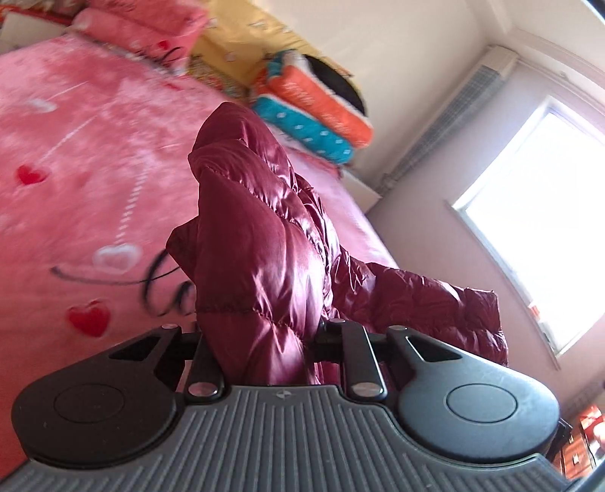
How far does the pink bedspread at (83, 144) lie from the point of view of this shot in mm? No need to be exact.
383
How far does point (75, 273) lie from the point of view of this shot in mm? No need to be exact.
243
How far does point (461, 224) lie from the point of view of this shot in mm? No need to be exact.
1754
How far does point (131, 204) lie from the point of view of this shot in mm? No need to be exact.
379
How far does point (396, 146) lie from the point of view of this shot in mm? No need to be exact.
2209
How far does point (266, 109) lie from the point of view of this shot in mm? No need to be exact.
1225
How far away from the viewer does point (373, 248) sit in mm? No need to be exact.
1070
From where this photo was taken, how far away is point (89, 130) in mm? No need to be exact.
417
